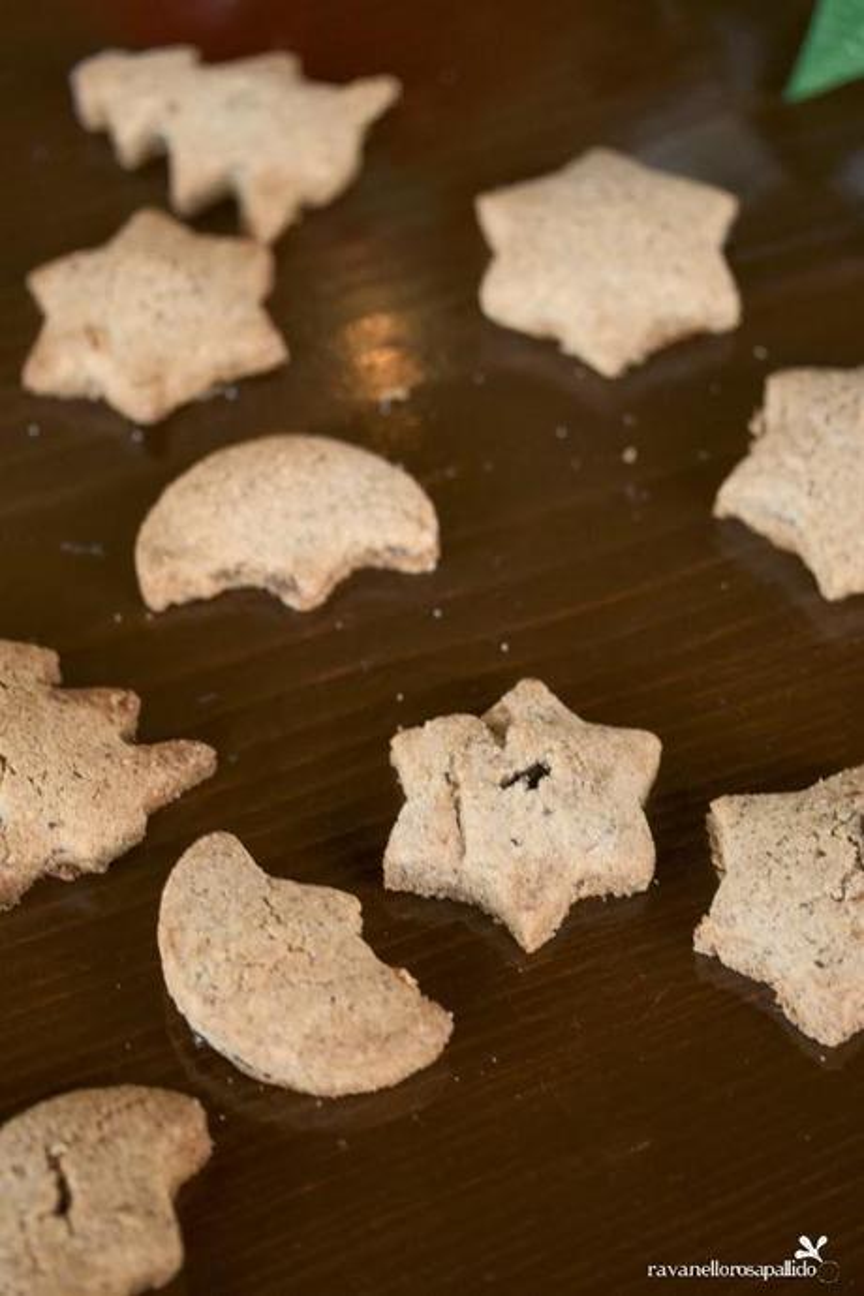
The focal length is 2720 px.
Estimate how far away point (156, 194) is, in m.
0.55
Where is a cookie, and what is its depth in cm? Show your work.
Location: (233, 126)
Endpoints: (76, 96), (361, 153)
Size in the image = √((361 − 76)² + (153 − 96)²) = 291 px
True size ≈ 5.8 cm
Depth = focal length × true size ÷ size in the image = 2720 × 5.8 ÷ 291 = 54.2 cm
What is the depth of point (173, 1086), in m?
0.44
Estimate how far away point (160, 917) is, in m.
0.44
